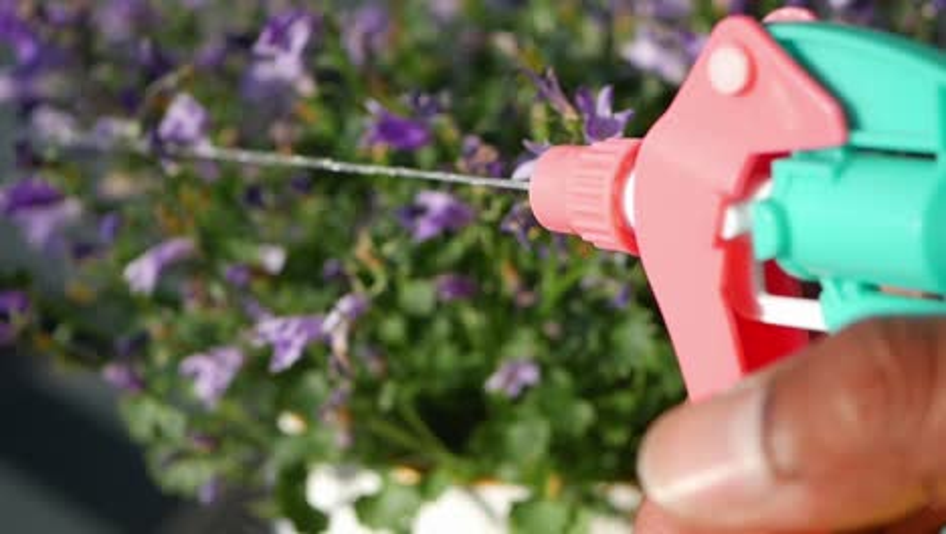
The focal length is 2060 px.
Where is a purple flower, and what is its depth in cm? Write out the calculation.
Location: (281, 57)
Edges: (265, 98), (298, 11)
Span in the image = √((298 - 265)² + (98 - 11)²) = 93 px
Physical span ≈ 2.3 cm
Depth = focal length · physical span / span in the image = 2060 · 2.3 / 93 = 50.9 cm
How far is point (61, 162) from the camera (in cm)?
56.4
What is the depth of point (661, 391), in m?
0.478
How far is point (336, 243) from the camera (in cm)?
51.4
